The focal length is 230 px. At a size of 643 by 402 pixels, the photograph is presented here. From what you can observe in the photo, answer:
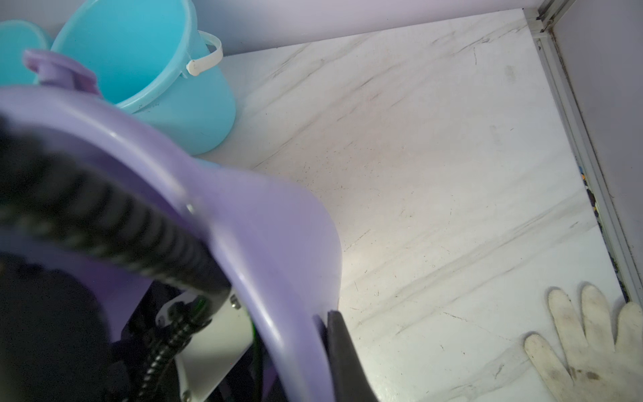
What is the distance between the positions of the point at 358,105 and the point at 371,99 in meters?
0.026

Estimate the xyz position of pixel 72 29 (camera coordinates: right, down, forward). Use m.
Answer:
(-0.358, -0.227, 0.328)

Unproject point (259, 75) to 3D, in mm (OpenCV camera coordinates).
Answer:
(-125, -242, 484)

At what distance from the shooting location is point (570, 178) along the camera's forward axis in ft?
1.152

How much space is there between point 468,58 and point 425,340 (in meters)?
0.466

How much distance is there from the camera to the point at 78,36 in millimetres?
334

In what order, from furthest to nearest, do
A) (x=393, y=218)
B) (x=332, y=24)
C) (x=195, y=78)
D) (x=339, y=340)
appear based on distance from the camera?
(x=332, y=24), (x=393, y=218), (x=195, y=78), (x=339, y=340)

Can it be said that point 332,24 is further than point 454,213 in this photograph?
Yes

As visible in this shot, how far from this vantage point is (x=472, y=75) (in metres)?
0.415

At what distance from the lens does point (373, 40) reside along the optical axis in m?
0.464

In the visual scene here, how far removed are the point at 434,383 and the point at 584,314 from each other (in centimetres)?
22.1

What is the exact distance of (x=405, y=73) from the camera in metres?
0.435

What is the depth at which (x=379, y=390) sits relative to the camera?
0.319 metres

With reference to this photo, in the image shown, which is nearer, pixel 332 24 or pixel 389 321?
pixel 389 321

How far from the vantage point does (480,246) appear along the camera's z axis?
0.346m

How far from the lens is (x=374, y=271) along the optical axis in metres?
0.358

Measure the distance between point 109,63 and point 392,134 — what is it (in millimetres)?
491

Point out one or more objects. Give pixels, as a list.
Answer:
- bucket [278, 225]
